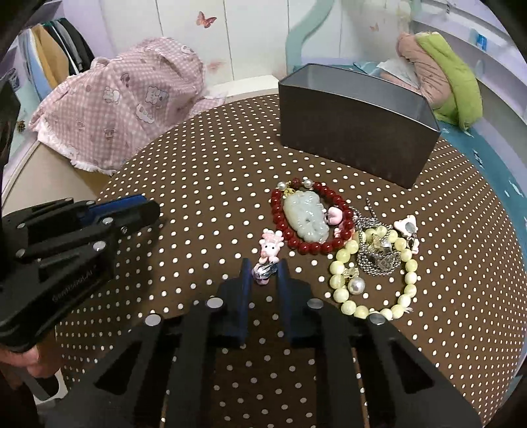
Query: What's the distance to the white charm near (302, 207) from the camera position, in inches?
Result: The white charm near (302, 207) sits about 5.8 inches away.
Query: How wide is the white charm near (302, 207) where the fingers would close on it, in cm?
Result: Probably around 2.7 centimeters.
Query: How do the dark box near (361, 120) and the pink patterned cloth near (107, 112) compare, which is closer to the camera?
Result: The dark box is the nearer one.
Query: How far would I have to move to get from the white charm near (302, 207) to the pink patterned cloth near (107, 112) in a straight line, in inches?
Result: 28.8 inches
